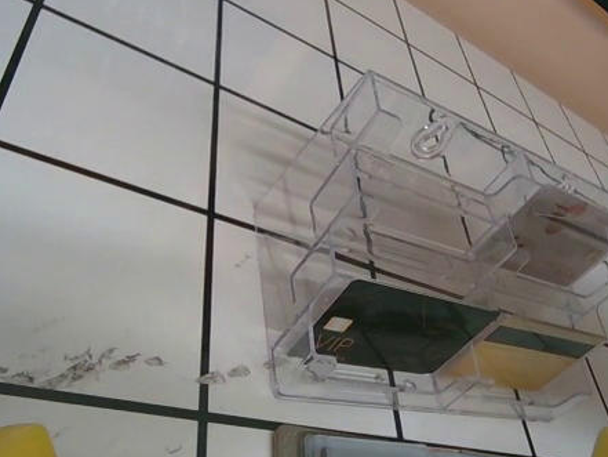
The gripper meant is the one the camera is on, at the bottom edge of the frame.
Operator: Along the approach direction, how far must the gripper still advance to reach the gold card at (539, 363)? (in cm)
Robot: 17.9 centimeters.
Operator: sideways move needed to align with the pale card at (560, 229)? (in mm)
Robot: 128 millimeters to the right.
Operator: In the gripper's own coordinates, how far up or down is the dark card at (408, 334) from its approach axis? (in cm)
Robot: 7.3 centimeters down.
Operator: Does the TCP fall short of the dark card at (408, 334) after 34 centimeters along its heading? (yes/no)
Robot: No.
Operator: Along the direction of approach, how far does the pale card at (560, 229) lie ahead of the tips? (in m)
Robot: 0.196 meters.
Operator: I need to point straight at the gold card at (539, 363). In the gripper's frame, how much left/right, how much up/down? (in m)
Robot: 0.124 meters to the right, then 0.120 meters down.
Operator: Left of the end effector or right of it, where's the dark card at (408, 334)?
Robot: Right.
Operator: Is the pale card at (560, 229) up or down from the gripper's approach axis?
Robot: Down.
